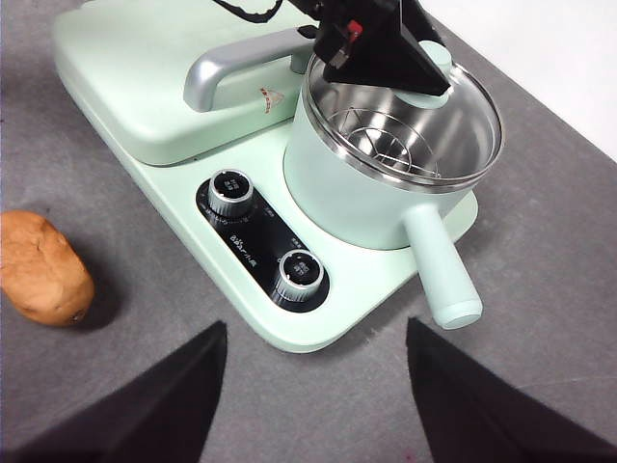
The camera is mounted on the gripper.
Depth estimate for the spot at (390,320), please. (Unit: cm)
Around 39.0 cm.

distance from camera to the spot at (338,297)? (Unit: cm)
32.6 cm, roughly.

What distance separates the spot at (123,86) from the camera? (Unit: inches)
The depth is 13.4 in.

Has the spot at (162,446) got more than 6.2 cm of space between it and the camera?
yes

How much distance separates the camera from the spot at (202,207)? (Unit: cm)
About 33.5 cm from the camera.

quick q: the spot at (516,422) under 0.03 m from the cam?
no

